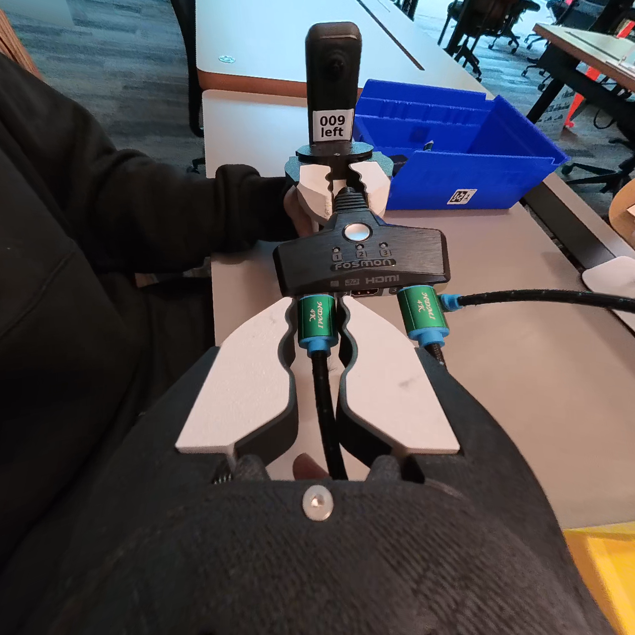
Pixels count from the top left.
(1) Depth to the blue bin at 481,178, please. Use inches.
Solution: 16.4
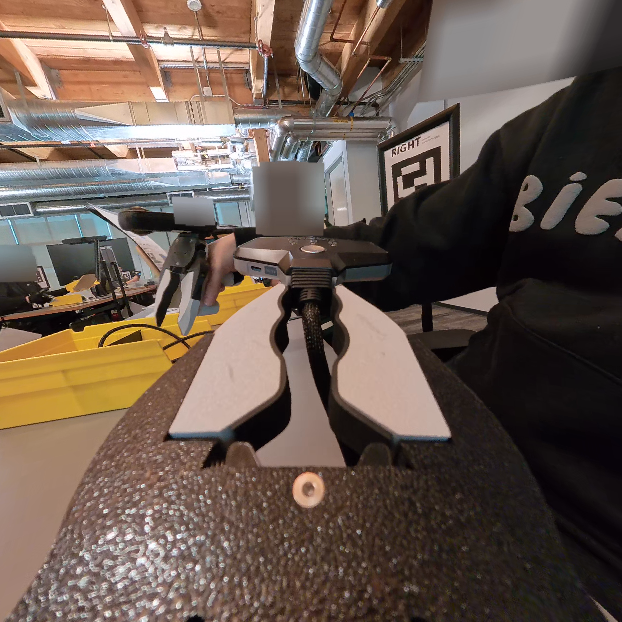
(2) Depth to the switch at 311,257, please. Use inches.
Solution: 5.9
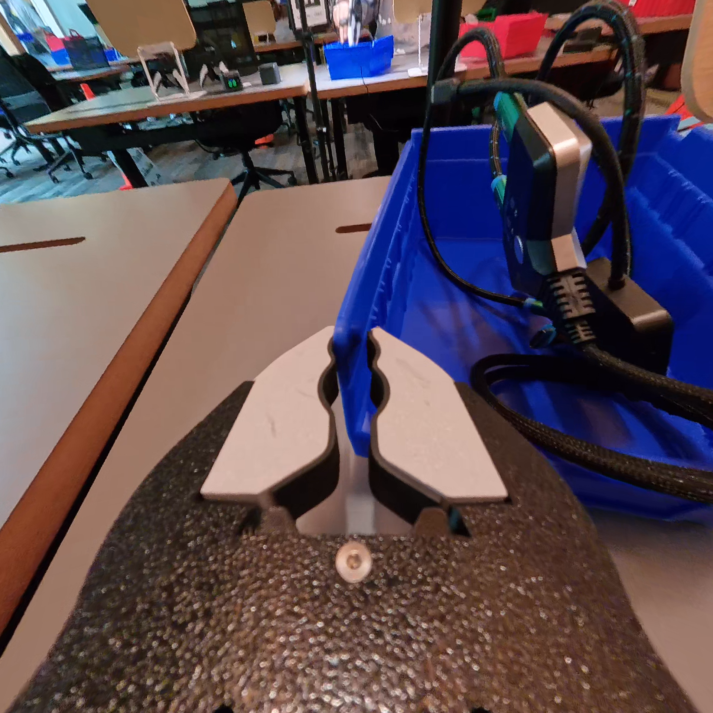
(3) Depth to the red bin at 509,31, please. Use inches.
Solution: 46.6
